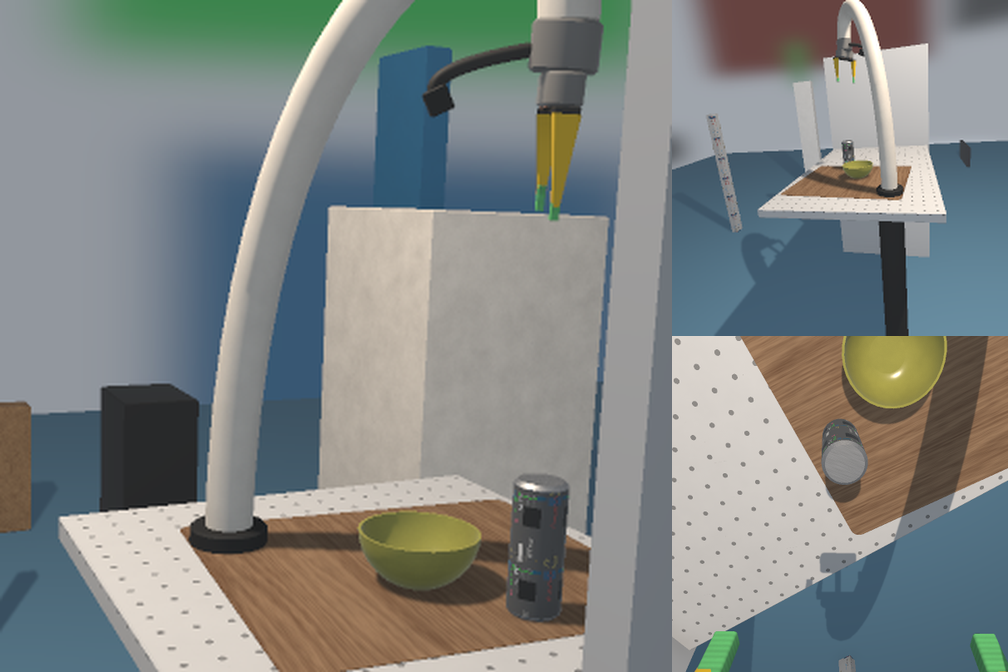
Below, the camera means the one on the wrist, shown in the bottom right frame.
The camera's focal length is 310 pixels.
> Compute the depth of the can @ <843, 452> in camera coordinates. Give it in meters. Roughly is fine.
0.35 m
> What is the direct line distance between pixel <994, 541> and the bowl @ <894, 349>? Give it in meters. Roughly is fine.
1.34 m
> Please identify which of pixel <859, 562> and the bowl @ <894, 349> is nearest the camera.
the bowl @ <894, 349>
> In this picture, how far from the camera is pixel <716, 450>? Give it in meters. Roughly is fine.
0.48 m
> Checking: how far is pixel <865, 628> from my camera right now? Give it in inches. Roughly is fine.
68 in
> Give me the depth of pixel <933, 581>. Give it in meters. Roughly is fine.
1.60 m
